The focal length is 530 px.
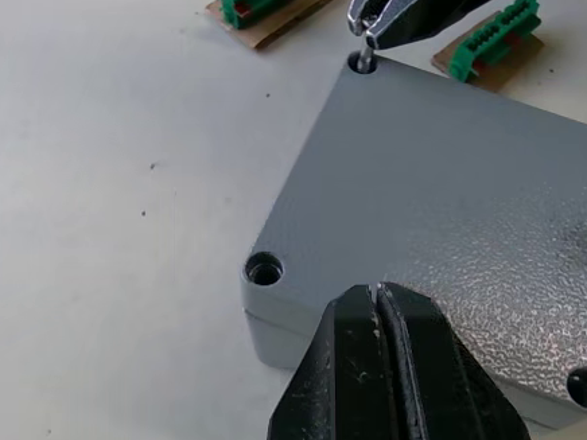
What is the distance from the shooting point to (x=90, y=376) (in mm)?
151

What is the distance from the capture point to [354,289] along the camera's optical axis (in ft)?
0.33

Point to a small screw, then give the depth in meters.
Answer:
(366, 62), 0.135 meters

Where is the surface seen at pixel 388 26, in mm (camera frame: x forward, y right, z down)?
(130, 23, -47)

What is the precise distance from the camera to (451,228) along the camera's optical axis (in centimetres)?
11.1

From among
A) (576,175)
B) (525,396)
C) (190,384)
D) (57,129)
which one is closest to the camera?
(525,396)

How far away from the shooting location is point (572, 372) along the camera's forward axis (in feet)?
0.31

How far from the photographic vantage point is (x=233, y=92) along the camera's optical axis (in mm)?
206

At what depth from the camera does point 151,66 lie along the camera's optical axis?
210 mm

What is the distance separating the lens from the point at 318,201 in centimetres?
11.5

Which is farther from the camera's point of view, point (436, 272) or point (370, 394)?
point (436, 272)

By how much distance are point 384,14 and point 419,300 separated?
0.07 metres

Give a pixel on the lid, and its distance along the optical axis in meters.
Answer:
(458, 218), 0.112 meters

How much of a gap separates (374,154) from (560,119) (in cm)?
5.0

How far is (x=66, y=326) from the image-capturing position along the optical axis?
15.8 centimetres

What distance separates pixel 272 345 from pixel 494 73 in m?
0.15

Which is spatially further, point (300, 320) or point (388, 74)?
point (388, 74)

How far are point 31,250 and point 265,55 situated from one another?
0.370 feet

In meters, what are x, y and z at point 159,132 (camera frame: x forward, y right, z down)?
(0.195, -0.048, -0.031)
